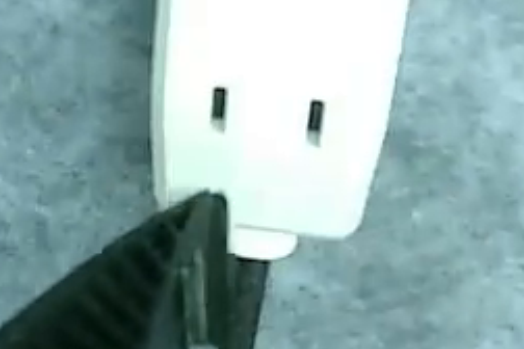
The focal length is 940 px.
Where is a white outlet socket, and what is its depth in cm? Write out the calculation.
Position in the image: (283, 38)
Edges: (155, 35), (399, 64)
Apparent size = √((399 - 155)² + (64 - 35)²) = 246 px
Real size ≈ 3.0 cm
Depth = focal length × real size / apparent size = 940 × 3.0 / 246 = 11.5 cm
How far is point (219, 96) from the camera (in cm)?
11.9
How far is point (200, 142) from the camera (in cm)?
12.0
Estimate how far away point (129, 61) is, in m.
0.13
